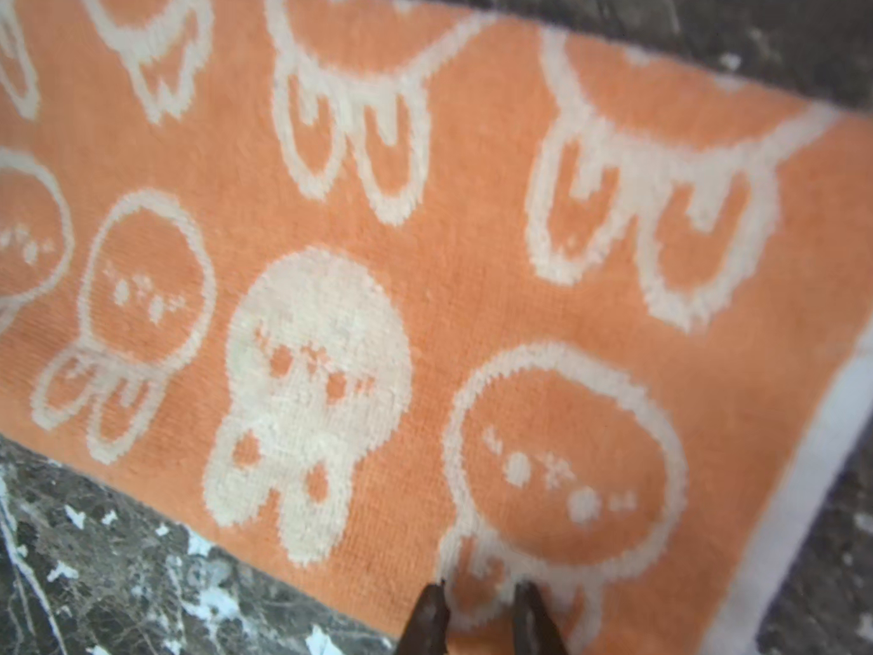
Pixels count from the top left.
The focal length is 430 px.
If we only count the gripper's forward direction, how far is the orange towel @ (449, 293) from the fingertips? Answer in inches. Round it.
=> Approximately 1 in.
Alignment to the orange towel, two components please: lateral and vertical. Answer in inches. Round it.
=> 0 in to the left, 2 in up.
